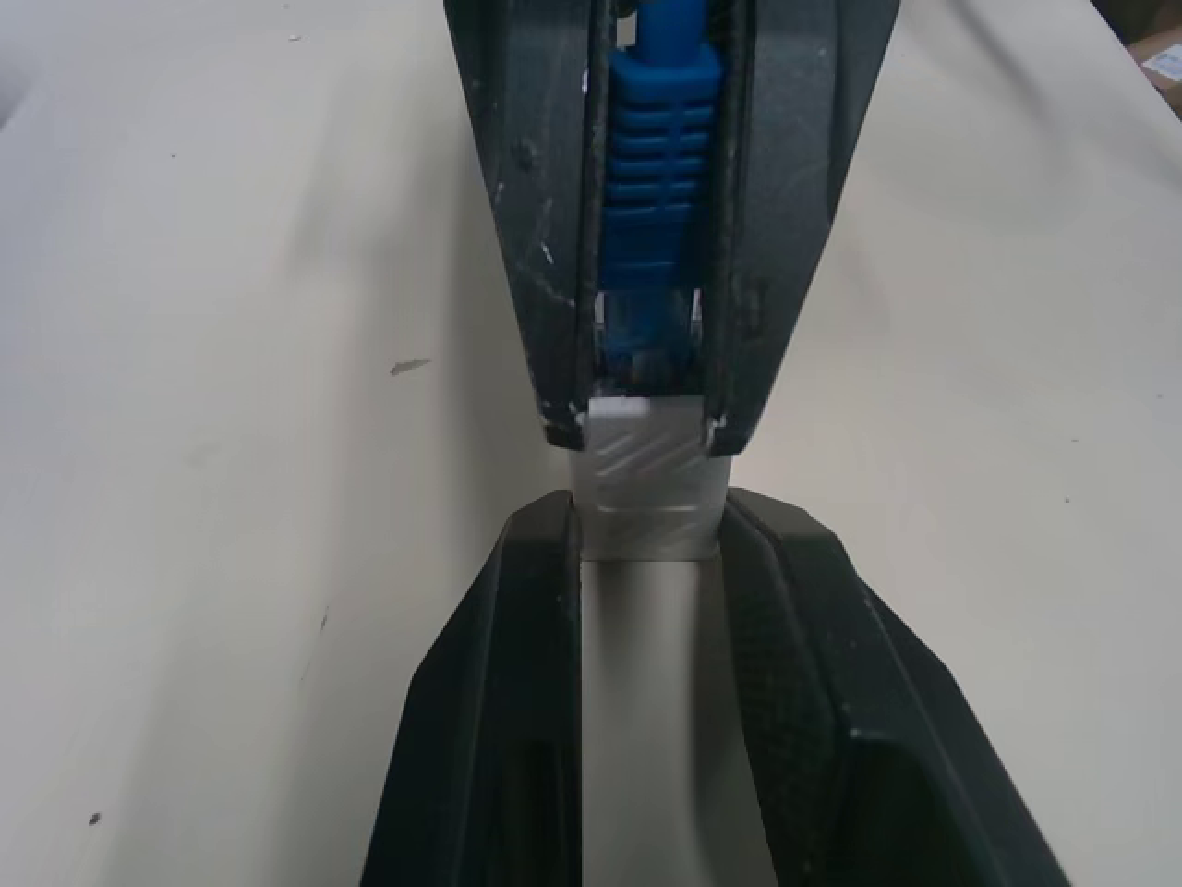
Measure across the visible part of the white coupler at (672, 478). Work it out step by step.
Real span ≈ 1.8 cm
Opposite edges: (573, 478), (728, 478)
Span in pixels = 728 - 573 = 155 px
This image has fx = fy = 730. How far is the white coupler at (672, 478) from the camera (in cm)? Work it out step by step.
Depth = focal length × real span / span in pixels = 730 × 1.8 / 155 = 8.5 cm
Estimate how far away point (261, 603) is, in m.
0.107
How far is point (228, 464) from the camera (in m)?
0.120
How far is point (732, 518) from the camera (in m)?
0.087
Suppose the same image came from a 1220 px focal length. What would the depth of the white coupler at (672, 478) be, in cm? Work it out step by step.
Depth = focal length × real span / span in pixels = 1220 × 1.8 / 155 = 14.2 cm
